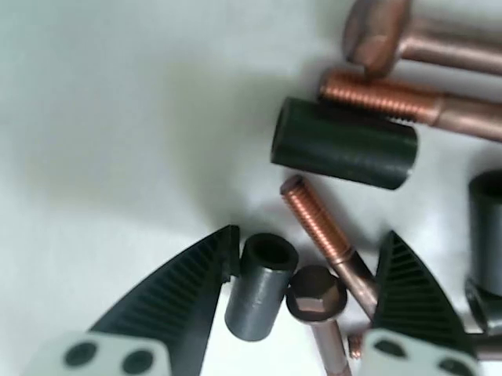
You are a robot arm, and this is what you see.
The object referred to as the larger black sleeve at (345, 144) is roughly 3.9 cm long.
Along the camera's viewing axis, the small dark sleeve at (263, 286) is 12.2 cm out.
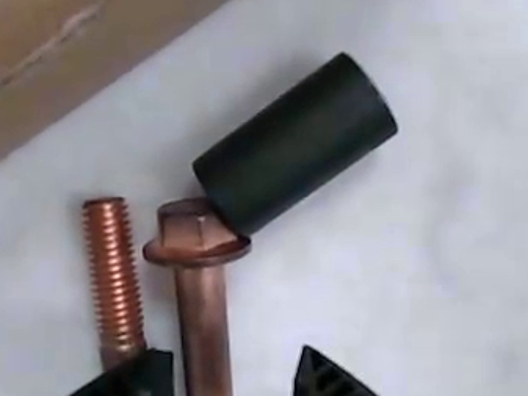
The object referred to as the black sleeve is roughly 3.6 cm long.
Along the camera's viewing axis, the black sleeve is 12.8 cm out.
